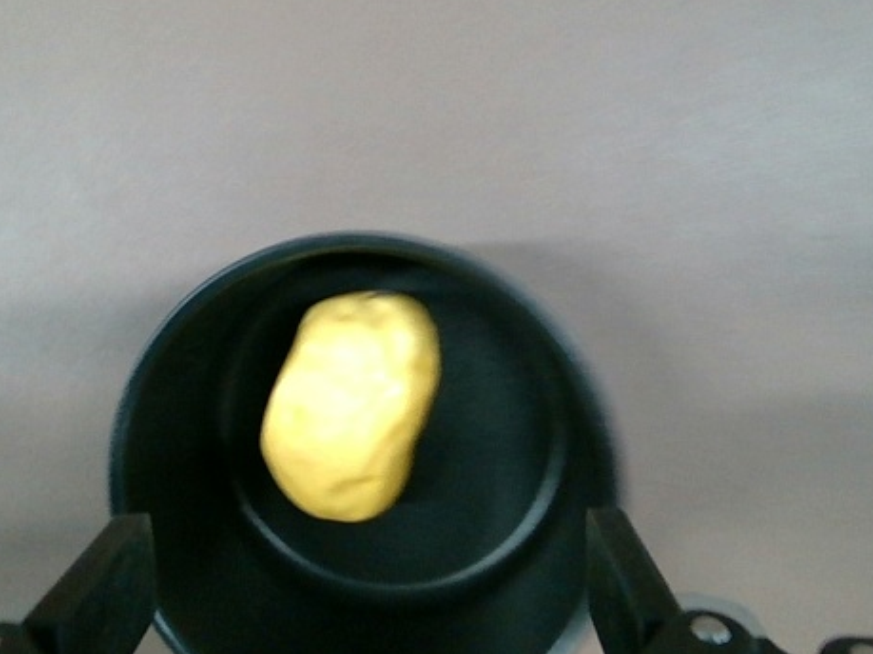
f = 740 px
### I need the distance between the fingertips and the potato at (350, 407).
That's about 0.110 m.

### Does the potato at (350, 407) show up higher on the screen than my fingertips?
Yes.

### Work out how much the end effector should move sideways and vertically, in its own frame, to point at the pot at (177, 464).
You'd move 0.083 m to the left and 0.037 m down.

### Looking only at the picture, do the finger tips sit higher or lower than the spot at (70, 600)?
In the picture, the finger tips appear higher than the spot at (70, 600).

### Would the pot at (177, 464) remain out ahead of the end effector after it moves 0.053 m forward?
yes

